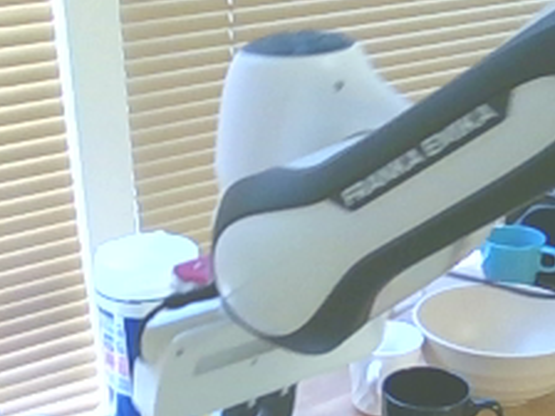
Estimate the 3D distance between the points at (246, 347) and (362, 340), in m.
0.109
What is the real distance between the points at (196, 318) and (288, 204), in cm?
18.8
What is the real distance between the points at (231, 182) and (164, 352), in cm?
12.1
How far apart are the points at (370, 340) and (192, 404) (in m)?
0.158
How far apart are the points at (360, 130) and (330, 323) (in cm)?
13.4
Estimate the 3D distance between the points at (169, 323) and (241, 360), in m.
0.065
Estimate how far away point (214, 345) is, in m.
0.663
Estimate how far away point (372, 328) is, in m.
0.741
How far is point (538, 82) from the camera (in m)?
0.402
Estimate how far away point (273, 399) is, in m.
0.736
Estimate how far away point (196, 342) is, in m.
0.653
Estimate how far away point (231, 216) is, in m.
0.520
